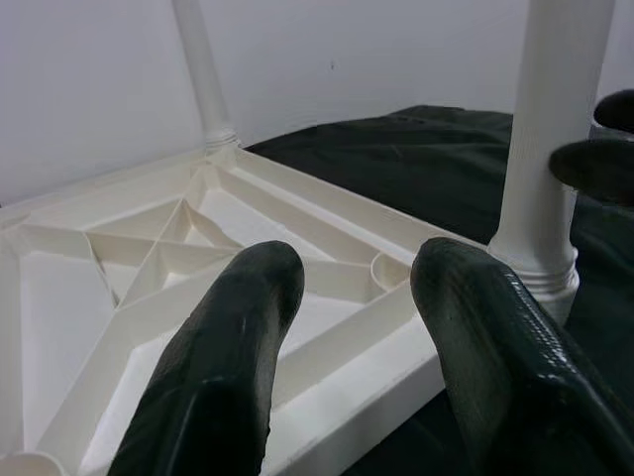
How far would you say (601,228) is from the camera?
31.7 cm

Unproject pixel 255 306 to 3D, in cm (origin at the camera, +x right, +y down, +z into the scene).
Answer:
(-1.1, 1.2, 6.9)

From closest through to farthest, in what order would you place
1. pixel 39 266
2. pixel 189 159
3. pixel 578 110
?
pixel 578 110 < pixel 39 266 < pixel 189 159

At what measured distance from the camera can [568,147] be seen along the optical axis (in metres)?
0.20

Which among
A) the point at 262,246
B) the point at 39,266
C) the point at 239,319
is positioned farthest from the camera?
the point at 39,266

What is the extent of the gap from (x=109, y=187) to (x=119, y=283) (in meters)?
0.21

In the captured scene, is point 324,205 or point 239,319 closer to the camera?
point 239,319

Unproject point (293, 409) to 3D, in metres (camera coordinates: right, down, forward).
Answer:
(-0.014, 0.086, 0.199)

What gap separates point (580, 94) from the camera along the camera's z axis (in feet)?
0.64

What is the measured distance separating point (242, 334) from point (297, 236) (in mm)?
319

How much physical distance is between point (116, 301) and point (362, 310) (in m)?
0.20

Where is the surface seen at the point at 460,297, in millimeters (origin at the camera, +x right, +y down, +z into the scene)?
(25, 11, 73)

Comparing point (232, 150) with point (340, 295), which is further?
point (232, 150)

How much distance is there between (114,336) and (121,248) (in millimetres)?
138

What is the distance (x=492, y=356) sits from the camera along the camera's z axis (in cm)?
6.1

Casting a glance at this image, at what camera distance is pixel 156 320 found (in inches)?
11.15

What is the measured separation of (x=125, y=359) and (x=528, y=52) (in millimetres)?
288

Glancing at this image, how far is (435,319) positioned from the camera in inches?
3.47

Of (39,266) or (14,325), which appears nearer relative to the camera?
(14,325)

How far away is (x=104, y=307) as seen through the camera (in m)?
0.30

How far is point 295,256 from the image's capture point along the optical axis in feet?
0.33

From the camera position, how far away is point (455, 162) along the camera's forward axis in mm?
487

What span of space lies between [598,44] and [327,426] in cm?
21.6
